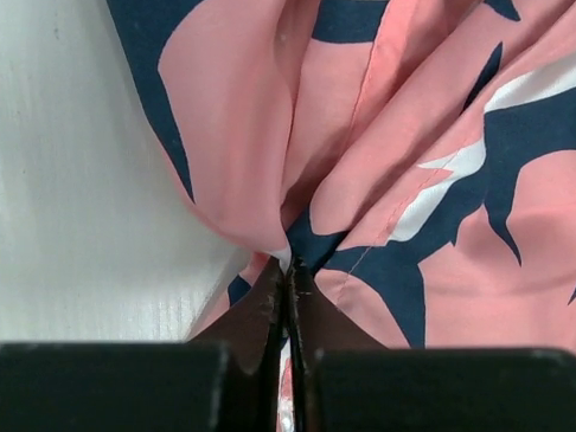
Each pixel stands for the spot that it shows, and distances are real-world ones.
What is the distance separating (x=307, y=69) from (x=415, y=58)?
1.38 inches

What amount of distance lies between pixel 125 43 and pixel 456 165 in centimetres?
10.5

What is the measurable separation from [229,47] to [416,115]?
0.187 feet

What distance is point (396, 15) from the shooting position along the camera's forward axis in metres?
0.124

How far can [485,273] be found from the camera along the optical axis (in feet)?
0.552

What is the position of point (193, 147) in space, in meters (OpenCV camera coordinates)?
(-0.027, -0.019, 0.127)

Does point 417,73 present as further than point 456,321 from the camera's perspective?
No

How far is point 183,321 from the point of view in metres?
0.160

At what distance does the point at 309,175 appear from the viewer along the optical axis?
0.452 ft

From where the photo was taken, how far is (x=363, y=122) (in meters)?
0.135

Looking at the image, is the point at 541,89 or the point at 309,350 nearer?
the point at 309,350

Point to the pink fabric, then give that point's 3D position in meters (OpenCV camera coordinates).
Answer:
[381,160], at (0.027, -0.017, 0.136)

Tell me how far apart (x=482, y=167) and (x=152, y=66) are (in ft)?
0.360

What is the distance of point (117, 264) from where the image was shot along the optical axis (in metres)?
0.147

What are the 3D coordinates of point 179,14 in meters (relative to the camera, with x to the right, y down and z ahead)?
(-0.028, -0.052, 0.115)

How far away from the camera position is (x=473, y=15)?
0.128 meters

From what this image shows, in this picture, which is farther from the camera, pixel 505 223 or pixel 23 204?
pixel 505 223

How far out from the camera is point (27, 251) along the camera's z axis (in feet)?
0.452
